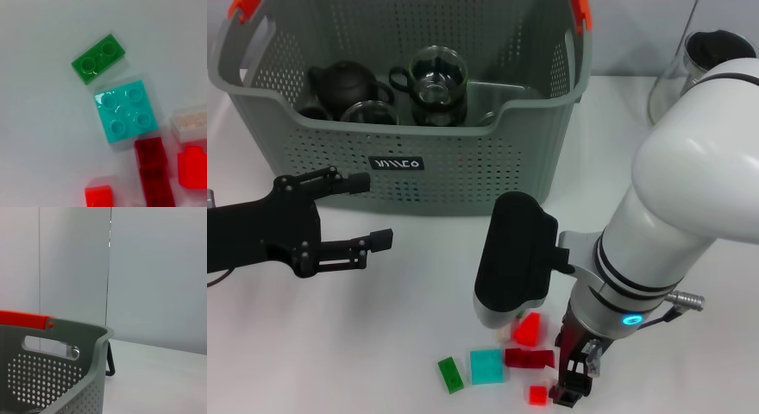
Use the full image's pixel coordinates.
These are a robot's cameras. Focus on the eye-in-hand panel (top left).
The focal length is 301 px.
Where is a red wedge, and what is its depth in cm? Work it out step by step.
Pixel: (205, 169)
Opposite edges: (206, 153), (206, 188)
Apparent size = 188 - 153 = 35 px
Actual size ≈ 2.0 cm
Distance = focal length · actual size / apparent size = 301 · 2.0 / 35 = 17.2 cm
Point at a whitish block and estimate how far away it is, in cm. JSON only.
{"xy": [201, 122], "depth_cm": 17.8}
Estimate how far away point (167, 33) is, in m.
0.195
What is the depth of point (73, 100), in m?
0.192
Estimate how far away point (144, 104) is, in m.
0.182
